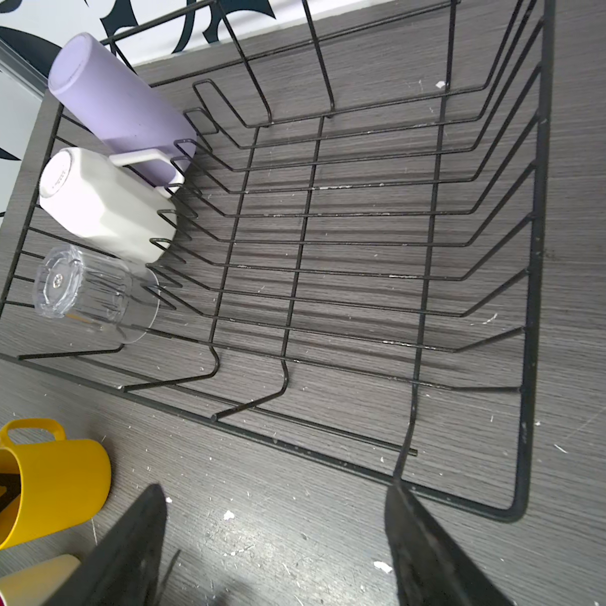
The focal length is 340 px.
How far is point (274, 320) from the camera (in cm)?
32.8
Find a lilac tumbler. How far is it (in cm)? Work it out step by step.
Location: (94, 85)
Opposite edges: (94, 134), (142, 79)
Apparent size = sqrt((142 - 94)^2 + (134 - 79)^2) = 73 px
Actual size: about 6.7 cm
Depth = focal length * actual size / apparent size = 340 * 6.7 / 73 = 31.2 cm
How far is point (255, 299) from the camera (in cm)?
34.1
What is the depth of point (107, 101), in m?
0.307
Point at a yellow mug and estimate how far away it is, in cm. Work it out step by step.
Location: (60, 468)
Opposite edges: (41, 536), (50, 419)
Apparent size = sqrt((50 - 41)^2 + (536 - 419)^2) = 117 px
Actual size: about 11.5 cm
Depth = focal length * actual size / apparent size = 340 * 11.5 / 117 = 33.4 cm
